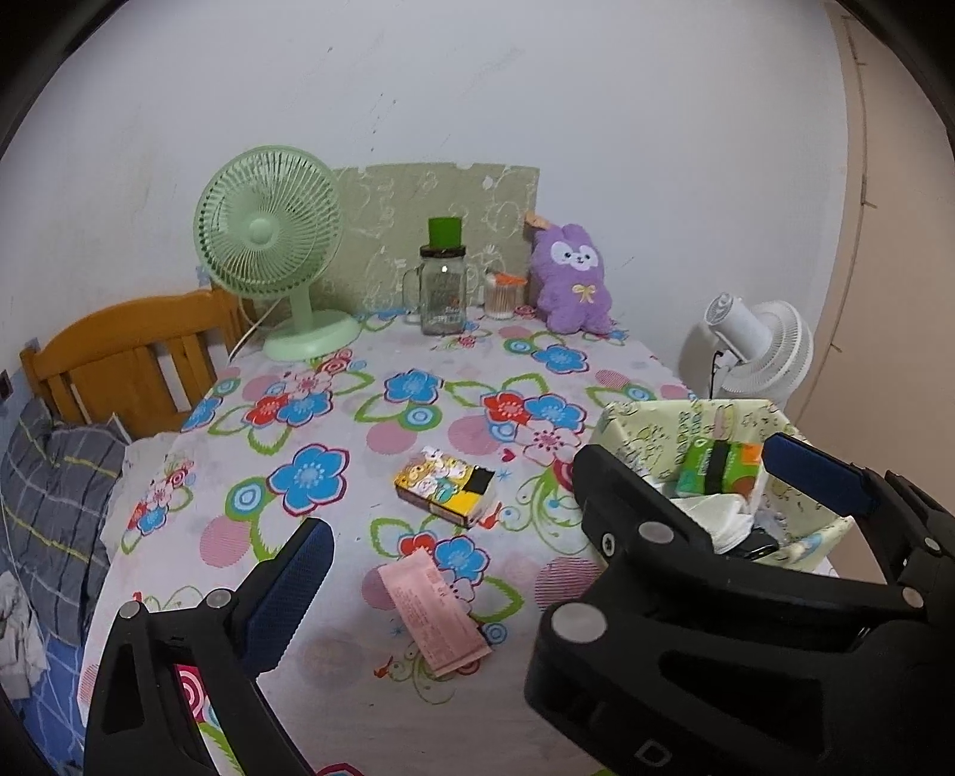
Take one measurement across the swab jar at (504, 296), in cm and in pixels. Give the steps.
True size ≈ 7.1 cm
Edges: (484, 294), (523, 298)
Size in pixels = sqrt((523 - 484)^2 + (298 - 294)^2) = 39 px
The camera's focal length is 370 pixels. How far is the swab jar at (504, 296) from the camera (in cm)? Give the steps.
Depth = focal length * true size / size in pixels = 370 * 7.1 / 39 = 67.4 cm
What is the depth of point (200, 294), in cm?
53.1
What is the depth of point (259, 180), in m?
0.317
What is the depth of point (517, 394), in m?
0.448
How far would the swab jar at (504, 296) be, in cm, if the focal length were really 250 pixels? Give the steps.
Depth = focal length * true size / size in pixels = 250 * 7.1 / 39 = 45.5 cm
